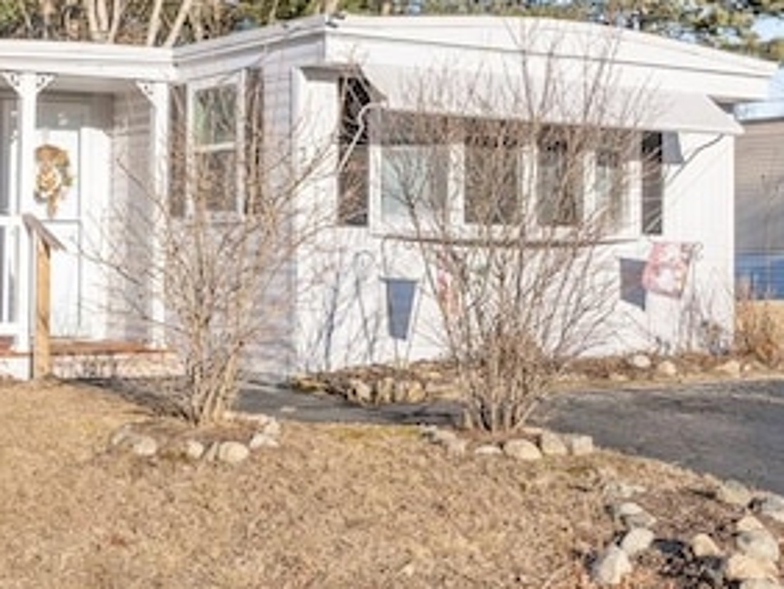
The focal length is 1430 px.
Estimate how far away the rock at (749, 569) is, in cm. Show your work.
Opposite edges: (721, 570), (777, 566)
Actual size: about 20.6 cm
Size in pixels = sqrt((777 - 721)^2 + (570 - 566)^2) = 56 px
Depth = focal length * actual size / size in pixels = 1430 * 20.6 / 56 = 526.0 cm
